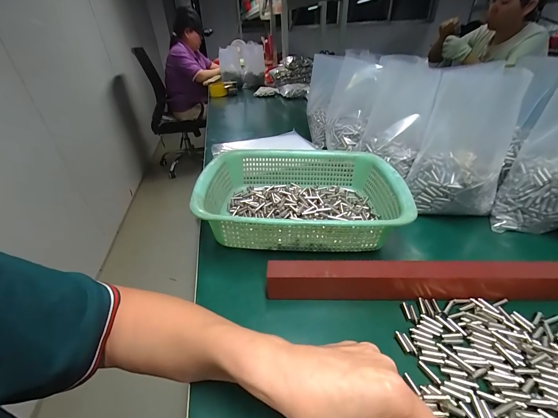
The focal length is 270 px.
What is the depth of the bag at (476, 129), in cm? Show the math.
Opposite edges: (490, 62), (442, 214)
Physical span ≈ 24.4 cm
Span in pixels = √((490 - 442)² + (214 - 62)²) = 159 px
Depth = focal length · physical span / span in pixels = 270 · 24.4 / 159 = 41.4 cm
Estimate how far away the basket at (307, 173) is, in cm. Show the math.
Opposite edges: (189, 202), (416, 208)
Physical span ≈ 35.7 cm
Span in pixels = √((416 - 189)² + (208 - 202)²) = 227 px
Depth = focal length · physical span / span in pixels = 270 · 35.7 / 227 = 42.5 cm
